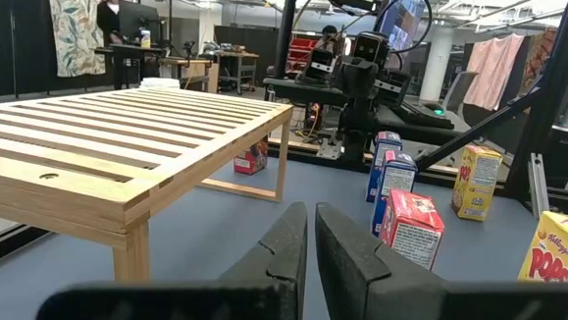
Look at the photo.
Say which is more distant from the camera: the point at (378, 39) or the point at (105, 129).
The point at (378, 39), I'd say.
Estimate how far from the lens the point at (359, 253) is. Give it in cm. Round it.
About 7 cm.
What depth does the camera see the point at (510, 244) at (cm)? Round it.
Estimated at 50 cm.
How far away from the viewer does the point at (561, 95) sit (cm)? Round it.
Looks like 62 cm.
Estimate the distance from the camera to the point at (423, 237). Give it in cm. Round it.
I'd say 28 cm.
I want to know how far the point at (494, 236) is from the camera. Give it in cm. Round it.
Close to 53 cm.
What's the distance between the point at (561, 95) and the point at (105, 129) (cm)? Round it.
roughly 79 cm
